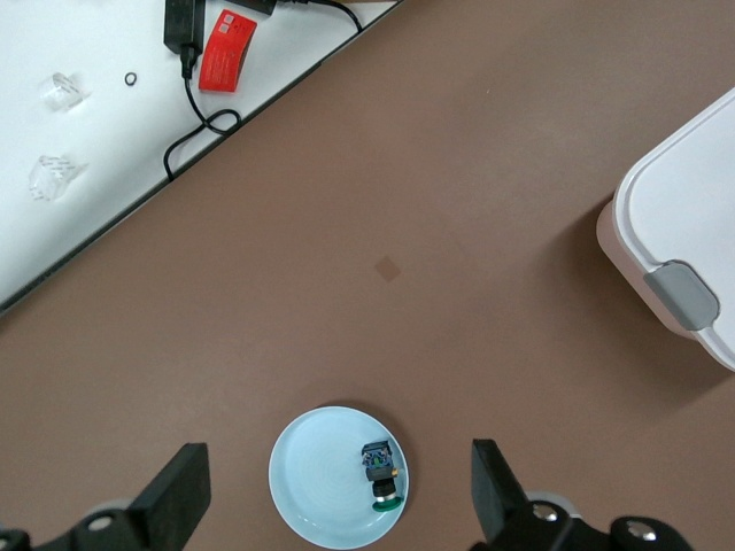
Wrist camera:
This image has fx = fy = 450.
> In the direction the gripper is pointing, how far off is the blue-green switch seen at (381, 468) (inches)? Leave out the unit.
14.8
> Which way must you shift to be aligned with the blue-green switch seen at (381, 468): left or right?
right
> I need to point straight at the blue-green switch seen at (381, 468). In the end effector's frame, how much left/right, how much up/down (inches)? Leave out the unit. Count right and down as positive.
(0.9, 8.2)
